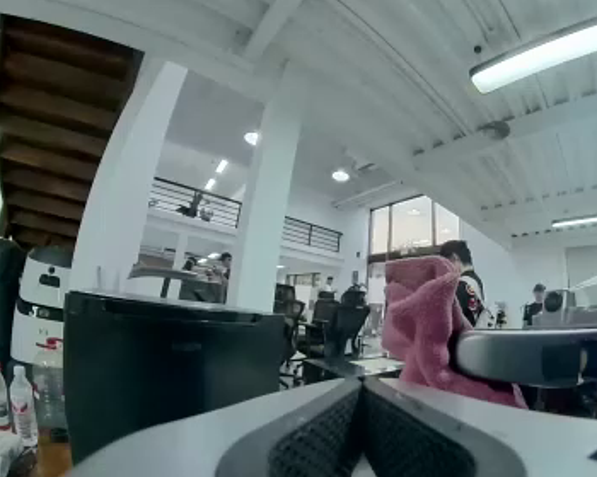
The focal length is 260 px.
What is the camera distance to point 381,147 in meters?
2.365

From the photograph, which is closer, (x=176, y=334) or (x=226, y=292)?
(x=176, y=334)

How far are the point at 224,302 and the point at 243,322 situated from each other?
1393 millimetres

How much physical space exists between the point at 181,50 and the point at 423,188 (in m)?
2.730

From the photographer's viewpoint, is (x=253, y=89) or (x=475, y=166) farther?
(x=475, y=166)

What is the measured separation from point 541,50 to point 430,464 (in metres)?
1.810

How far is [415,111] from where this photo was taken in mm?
2044

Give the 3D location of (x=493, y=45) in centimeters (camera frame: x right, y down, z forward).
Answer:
(122.2, -135.3, 118.5)

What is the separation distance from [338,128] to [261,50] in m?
0.914

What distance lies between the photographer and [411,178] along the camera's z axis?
8.845 ft

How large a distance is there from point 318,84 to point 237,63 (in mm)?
673

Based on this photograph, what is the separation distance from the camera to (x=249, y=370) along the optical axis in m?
0.540

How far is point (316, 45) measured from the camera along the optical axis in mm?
1653

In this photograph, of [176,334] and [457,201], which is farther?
[457,201]

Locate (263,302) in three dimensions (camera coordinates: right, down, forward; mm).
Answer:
(-212, 374, 1514)

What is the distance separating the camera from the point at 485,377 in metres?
0.112

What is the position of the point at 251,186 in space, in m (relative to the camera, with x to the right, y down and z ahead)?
(-0.308, -0.336, 1.691)

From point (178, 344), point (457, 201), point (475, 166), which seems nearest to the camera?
point (178, 344)

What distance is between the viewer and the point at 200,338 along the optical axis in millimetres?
488

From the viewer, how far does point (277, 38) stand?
1652 mm

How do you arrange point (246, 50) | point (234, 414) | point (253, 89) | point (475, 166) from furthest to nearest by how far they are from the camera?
point (475, 166)
point (253, 89)
point (246, 50)
point (234, 414)

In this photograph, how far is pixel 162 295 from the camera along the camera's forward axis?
66.43 inches

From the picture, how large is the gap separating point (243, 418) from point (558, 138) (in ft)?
10.373
